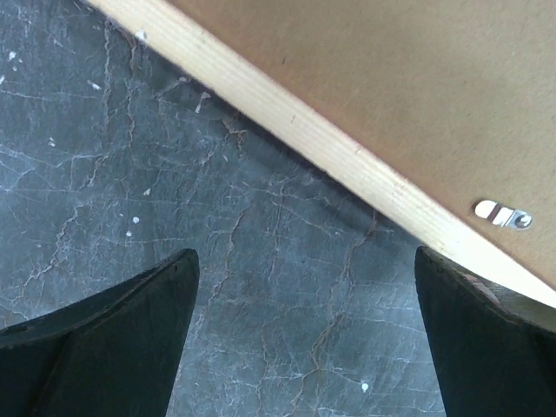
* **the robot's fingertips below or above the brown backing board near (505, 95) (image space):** below
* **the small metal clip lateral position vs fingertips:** 8.1 cm to the right
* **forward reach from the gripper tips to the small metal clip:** 1.3 cm
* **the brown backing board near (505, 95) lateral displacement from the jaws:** 7.5 cm to the right
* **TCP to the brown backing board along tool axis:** 4.1 cm
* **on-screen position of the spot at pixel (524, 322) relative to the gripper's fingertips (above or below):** below
